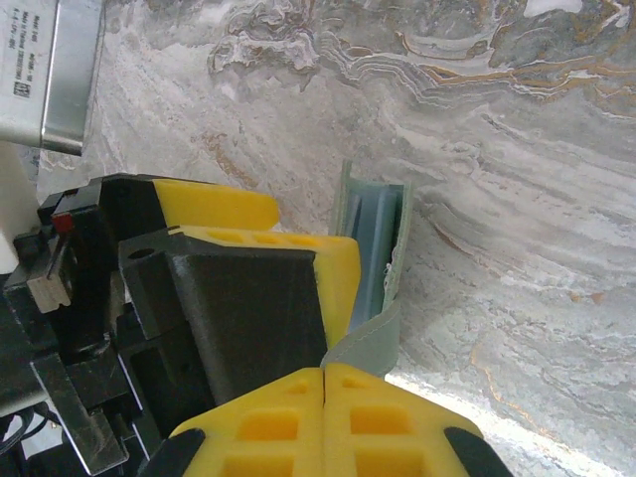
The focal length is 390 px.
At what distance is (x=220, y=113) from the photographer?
0.283 metres

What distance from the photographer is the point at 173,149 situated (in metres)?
0.315

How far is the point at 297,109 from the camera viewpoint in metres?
0.242

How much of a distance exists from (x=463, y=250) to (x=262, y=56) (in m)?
0.183

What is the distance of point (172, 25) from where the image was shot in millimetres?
317

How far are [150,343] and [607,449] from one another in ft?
0.573

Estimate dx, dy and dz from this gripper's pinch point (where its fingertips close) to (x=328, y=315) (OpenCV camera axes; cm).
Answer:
(0.2, -1.4, 1.7)

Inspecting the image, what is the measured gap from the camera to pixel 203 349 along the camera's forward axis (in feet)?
0.320

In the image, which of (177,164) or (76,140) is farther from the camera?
(177,164)

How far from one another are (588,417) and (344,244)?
12.6cm

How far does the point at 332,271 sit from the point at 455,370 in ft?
0.369

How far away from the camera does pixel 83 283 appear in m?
0.129

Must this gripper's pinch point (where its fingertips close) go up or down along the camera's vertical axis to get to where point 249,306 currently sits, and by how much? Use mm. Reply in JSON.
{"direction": "up", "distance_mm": 18}

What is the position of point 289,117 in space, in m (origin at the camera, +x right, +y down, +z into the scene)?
(-0.019, -0.077, 0.245)

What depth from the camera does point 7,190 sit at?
0.393 feet

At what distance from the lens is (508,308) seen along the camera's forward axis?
6.79 inches

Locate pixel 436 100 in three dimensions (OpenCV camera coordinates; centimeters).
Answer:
(5.8, -6.9, 19.2)

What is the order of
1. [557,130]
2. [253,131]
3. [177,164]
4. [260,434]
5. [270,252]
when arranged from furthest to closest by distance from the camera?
[177,164] > [253,131] > [557,130] > [270,252] > [260,434]

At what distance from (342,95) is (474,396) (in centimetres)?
17.3

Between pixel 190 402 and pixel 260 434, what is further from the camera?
pixel 190 402

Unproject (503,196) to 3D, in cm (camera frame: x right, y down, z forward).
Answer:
(8.3, -1.9, 17.4)

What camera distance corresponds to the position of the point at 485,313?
17.8 cm

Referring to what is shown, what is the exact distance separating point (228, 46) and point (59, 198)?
18.0 cm

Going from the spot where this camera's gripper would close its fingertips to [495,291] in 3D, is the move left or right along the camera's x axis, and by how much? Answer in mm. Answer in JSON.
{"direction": "right", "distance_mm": 79}

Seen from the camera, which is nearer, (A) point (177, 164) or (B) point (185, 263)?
(B) point (185, 263)

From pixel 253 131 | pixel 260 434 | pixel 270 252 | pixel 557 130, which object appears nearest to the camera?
pixel 260 434

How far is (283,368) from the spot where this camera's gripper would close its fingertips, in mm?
18
